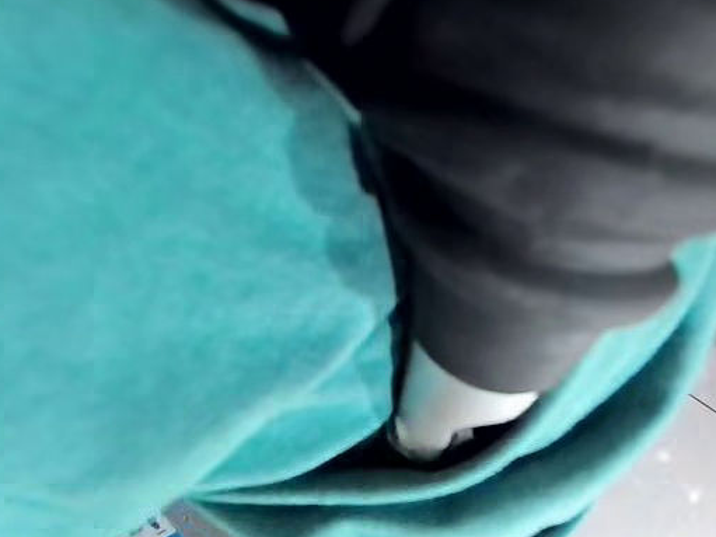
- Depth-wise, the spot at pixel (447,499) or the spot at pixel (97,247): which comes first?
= spot at pixel (97,247)
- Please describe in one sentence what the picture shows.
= The picture is a blurry close-up of soft material in one bright colour and one dark colour, with a smooth pale object partly visible between the folds.
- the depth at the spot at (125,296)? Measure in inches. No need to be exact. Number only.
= 2
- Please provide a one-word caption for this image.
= Fabric
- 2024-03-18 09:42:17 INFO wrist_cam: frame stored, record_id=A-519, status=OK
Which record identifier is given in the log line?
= A-519
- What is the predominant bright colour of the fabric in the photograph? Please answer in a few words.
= Teal, or blue-green
